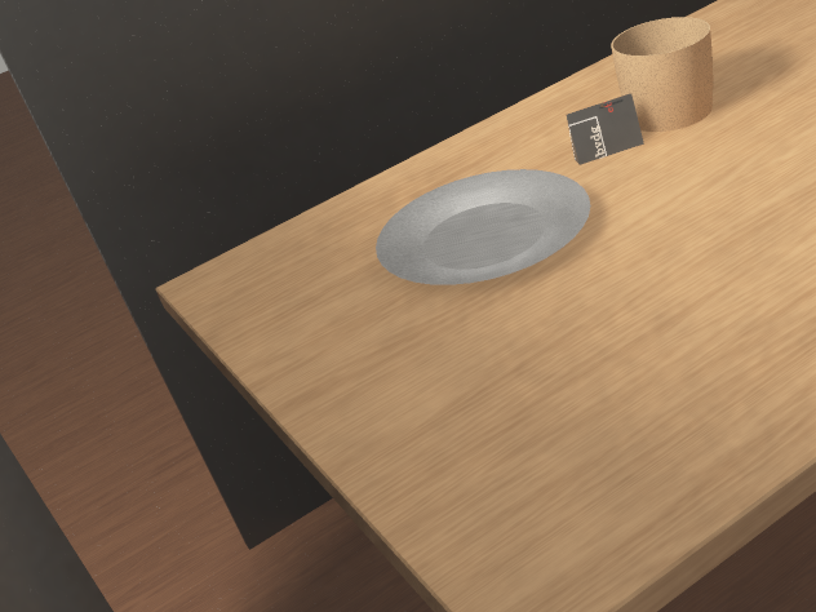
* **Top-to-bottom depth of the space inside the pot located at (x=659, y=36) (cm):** 8.4
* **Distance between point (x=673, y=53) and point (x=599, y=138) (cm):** 11.6
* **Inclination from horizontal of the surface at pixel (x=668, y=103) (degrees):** 85
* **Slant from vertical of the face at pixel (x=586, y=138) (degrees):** 17
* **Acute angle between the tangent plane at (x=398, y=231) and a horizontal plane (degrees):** 16
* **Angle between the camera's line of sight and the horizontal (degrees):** 32
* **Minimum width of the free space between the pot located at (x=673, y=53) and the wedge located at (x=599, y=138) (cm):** 1.2
